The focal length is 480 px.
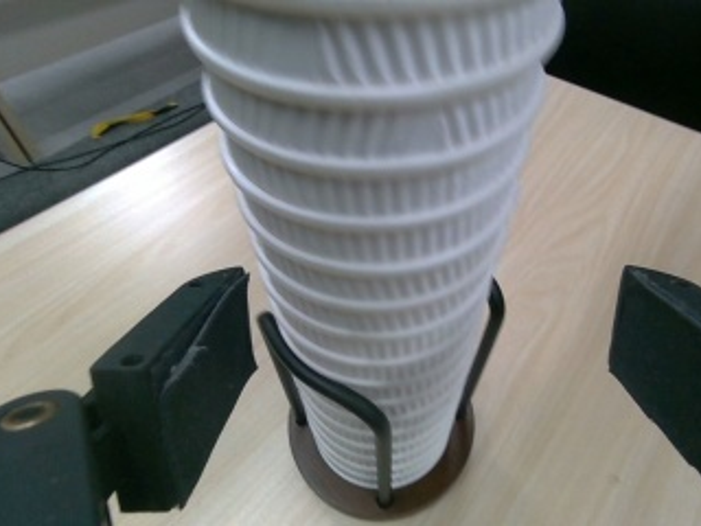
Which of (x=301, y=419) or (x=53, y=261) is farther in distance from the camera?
(x=53, y=261)

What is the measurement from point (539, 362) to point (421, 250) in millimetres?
234

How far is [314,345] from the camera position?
0.492 feet

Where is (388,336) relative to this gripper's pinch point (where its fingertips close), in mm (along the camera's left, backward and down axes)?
(7, -24, 13)

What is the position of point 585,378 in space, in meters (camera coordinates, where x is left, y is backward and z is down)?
(-0.154, -0.299, 0.075)

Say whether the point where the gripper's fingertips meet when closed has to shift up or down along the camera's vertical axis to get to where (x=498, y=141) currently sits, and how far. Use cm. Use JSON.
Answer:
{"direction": "up", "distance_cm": 3.3}

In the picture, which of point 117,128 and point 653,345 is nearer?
point 653,345

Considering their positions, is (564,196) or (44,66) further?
(44,66)

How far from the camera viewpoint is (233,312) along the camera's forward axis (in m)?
0.091

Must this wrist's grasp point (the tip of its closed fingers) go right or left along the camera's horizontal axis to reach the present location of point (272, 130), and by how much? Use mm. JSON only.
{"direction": "left", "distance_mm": 33}

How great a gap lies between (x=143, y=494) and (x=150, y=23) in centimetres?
187.3

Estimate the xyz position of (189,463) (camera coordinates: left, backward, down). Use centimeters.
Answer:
(2.5, -7.6, 3.1)

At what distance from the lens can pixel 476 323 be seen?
0.535ft

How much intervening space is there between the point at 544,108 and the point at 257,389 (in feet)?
1.358

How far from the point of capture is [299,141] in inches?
3.66

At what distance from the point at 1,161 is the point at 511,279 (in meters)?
1.626

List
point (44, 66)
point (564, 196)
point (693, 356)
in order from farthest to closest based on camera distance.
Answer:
point (44, 66) > point (564, 196) > point (693, 356)

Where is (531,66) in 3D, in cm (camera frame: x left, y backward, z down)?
(-3.6, -9.1, -3.9)

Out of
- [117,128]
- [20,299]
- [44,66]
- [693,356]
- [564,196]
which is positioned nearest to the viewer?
[693,356]

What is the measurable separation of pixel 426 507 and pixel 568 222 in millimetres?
259

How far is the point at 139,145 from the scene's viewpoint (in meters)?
1.570

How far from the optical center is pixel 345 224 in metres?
0.104

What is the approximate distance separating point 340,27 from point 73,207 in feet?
1.345

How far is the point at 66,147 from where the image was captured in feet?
5.121

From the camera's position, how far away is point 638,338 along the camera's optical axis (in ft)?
0.238

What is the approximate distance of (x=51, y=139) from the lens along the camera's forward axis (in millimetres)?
1581

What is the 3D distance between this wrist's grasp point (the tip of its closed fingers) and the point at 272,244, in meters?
0.040
